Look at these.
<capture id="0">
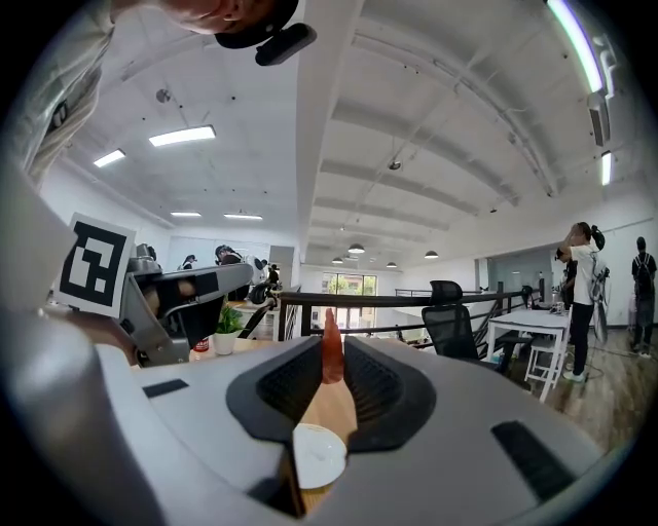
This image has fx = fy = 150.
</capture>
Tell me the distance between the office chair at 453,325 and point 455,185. 3.97 meters.
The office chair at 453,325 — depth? 0.94 meters.
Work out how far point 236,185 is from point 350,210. 3.53 meters.
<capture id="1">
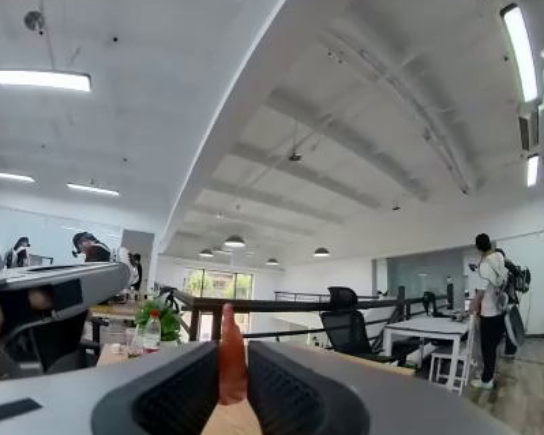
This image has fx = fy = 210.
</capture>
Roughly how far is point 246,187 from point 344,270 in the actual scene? 4.11 meters.
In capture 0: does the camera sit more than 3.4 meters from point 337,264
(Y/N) Y.
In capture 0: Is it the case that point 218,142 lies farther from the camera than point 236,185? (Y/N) N.
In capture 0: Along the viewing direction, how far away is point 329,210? 4.99 meters.
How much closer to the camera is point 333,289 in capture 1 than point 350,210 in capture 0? 3.10 meters.
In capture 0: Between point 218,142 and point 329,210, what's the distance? 3.57 meters.
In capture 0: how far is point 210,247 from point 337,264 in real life 5.29 meters.
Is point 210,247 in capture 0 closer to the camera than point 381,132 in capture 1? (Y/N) N.
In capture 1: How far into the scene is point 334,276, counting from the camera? 6.70 meters.
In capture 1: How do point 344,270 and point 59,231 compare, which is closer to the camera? Point 59,231.
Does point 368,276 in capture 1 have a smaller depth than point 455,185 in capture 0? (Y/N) N.
